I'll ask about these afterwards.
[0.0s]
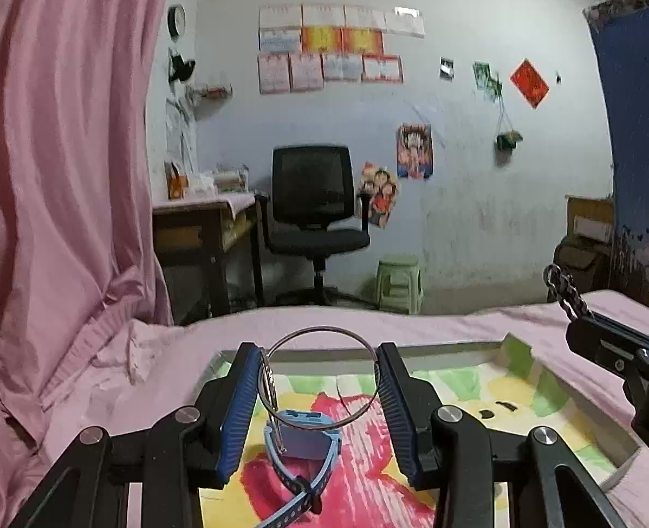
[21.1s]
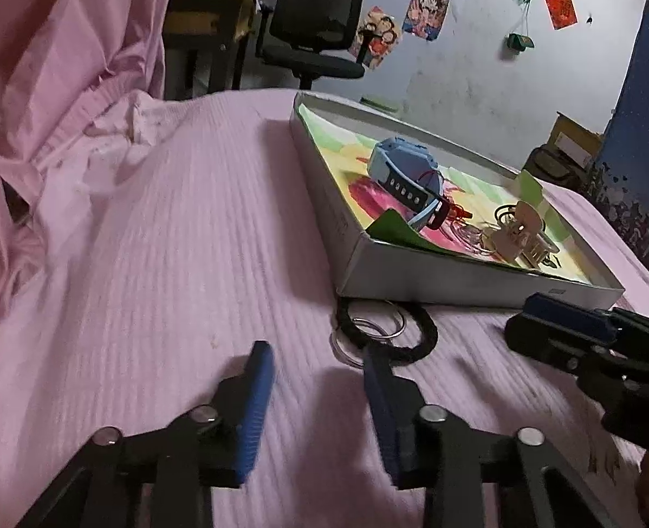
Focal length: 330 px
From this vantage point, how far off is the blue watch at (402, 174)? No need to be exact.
22 cm, roughly.
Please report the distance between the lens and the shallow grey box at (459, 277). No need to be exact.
Maybe 16 cm.
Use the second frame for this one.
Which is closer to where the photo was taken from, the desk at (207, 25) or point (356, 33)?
Closer: the desk at (207, 25)
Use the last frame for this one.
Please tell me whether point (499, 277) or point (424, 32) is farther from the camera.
Point (424, 32) is deeper.
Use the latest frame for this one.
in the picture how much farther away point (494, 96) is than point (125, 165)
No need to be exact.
My estimate is 163 cm.
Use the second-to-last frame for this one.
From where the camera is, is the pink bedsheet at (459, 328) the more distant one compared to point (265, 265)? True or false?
false
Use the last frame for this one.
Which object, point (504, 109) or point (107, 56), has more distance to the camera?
Point (504, 109), I'd say.
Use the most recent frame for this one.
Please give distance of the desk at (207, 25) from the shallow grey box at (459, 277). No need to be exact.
~89 cm
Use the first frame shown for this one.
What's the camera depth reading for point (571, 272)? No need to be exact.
Close to 120 cm.
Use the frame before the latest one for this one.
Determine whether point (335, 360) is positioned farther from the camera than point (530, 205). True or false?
false
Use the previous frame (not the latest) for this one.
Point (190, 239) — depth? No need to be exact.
Close to 89 cm.
